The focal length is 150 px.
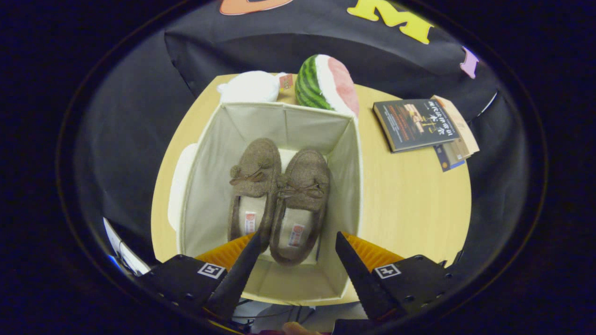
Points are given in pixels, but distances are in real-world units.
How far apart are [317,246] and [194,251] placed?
0.218m

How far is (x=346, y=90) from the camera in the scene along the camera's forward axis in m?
0.264

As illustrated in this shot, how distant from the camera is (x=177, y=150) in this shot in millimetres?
309

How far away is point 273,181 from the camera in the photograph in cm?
22.4

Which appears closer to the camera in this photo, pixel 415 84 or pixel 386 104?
pixel 386 104

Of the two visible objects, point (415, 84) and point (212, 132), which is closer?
point (212, 132)

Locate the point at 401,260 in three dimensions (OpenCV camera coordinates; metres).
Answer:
(0.067, 0.070, 0.061)

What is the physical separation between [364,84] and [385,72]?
0.127 meters

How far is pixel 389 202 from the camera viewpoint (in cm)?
29.8

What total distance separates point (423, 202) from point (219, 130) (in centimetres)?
50.4

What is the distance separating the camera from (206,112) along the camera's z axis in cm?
36.5

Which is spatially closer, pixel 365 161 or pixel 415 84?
pixel 365 161

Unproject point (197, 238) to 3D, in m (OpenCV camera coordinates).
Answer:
(-0.137, 0.108, 0.147)

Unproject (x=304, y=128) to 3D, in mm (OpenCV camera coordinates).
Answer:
(10, -70, 228)

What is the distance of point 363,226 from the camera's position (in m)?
0.275

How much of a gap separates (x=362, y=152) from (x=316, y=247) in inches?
10.76

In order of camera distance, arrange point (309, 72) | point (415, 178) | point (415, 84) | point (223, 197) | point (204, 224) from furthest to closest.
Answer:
1. point (415, 84)
2. point (415, 178)
3. point (309, 72)
4. point (223, 197)
5. point (204, 224)

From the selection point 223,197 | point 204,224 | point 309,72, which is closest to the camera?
point 204,224

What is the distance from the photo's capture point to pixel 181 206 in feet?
0.419

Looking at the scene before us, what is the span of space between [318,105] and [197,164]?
0.233 metres

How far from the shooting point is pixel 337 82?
25.5 centimetres

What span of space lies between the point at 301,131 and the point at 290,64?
1.534ft

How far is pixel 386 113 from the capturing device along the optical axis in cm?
35.1
